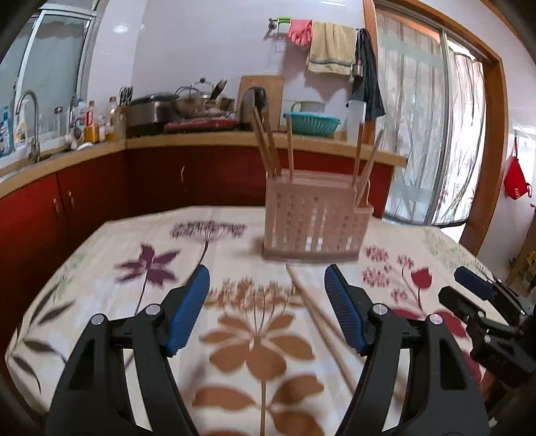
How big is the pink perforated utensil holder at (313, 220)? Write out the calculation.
Physical size ≈ 15.3 cm
Edge pixels: (316, 261), (321, 172)
Size in pixels = √((321 − 316)² + (261 − 172)²) = 89 px
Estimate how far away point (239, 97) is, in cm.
105.8
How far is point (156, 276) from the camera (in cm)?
28.5
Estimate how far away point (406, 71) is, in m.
0.96
